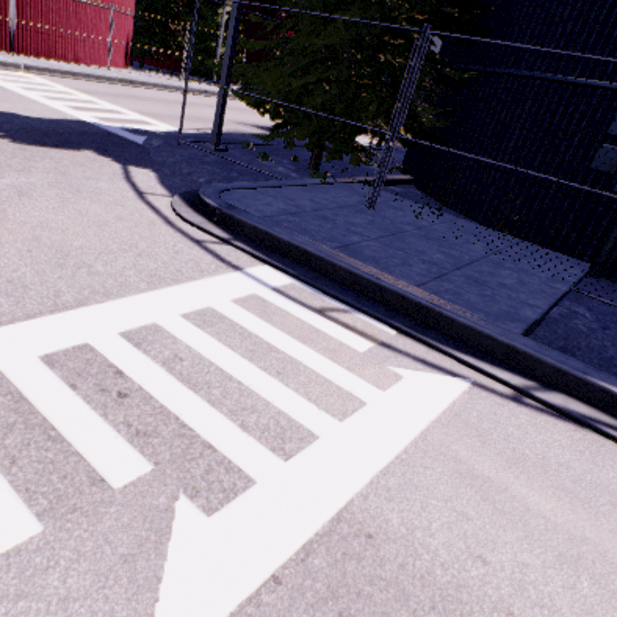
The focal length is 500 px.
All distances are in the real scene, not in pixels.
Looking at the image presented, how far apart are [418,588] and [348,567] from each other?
1.26 ft

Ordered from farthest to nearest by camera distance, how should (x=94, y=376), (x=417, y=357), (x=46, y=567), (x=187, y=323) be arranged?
(x=417, y=357)
(x=187, y=323)
(x=94, y=376)
(x=46, y=567)

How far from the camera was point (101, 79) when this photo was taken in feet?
71.0

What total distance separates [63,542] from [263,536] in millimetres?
1040

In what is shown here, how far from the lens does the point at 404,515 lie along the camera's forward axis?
10.4ft

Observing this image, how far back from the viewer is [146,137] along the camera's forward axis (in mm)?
12399

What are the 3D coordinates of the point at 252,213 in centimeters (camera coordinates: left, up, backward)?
(86, 140, -743)

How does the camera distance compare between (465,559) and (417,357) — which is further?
(417,357)

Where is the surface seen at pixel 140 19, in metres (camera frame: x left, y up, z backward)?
(11.39, 19.30, -32.90)

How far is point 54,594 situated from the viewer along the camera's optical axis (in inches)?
83.1

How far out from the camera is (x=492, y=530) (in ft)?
10.7

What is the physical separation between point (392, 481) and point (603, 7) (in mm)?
9651

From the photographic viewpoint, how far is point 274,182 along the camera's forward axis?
9.63 m

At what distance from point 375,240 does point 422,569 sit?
546cm

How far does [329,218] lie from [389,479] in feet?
18.0

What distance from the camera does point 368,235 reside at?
7.85 metres

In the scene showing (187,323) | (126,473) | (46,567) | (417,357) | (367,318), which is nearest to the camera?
(46,567)

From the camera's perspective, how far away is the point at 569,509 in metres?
3.66

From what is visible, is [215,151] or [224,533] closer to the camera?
[224,533]

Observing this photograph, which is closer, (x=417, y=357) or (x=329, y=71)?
(x=417, y=357)

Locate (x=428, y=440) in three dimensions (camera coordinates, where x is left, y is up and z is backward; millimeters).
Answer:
(-892, -1018, -3937)

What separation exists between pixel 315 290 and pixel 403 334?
117cm

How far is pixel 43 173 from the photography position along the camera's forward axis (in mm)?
7654
